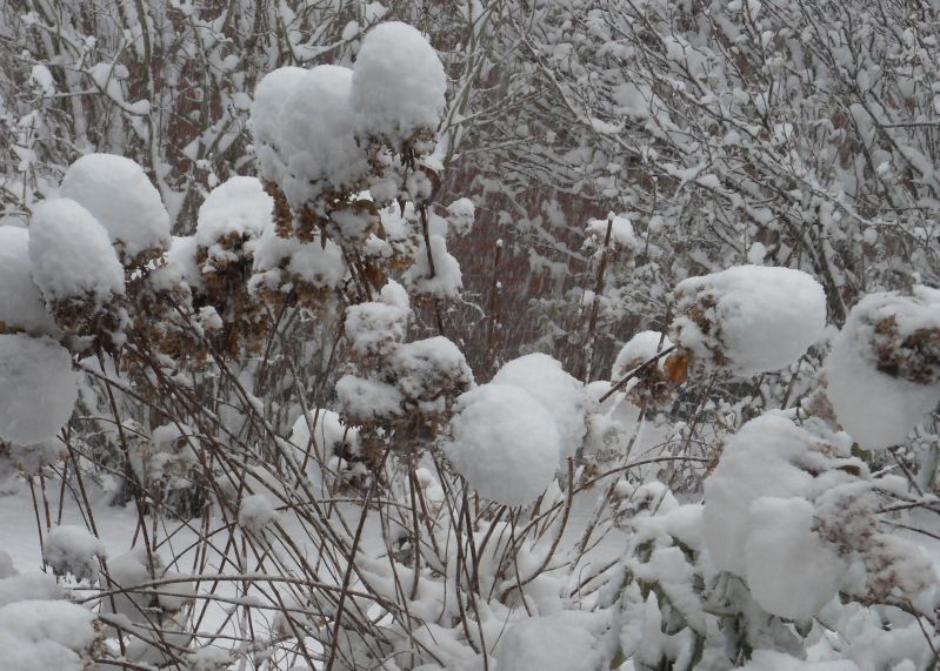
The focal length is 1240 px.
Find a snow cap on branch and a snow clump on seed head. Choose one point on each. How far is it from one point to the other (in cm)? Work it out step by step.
Snow cap on branch: at (120, 202), depth ≈ 150.8 cm
Snow clump on seed head: at (750, 317), depth ≈ 139.0 cm
Difference across the image ≈ 74.9 cm
Depth difference = 150.8 − 139.0 = 11.8 cm
Distance = √(difference across the image² + depth difference²) = √(74.9² + 11.8²) = 75.8 cm
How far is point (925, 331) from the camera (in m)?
1.168
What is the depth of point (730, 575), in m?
1.300
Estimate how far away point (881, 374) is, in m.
1.193
